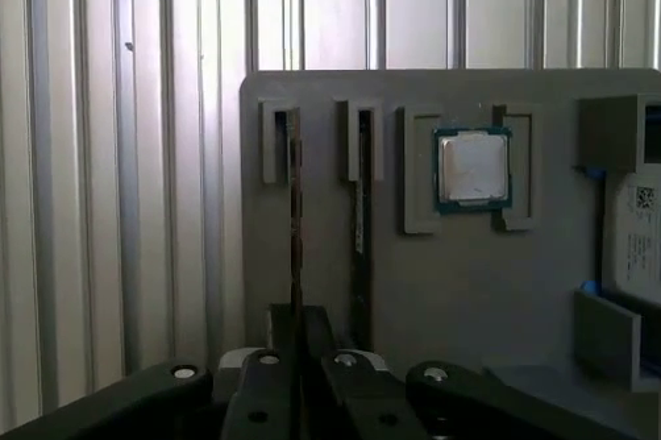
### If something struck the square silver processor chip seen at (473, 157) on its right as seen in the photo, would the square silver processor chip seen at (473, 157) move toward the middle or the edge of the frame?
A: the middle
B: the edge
A: the middle

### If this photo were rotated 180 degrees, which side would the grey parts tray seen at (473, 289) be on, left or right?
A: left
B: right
A: left

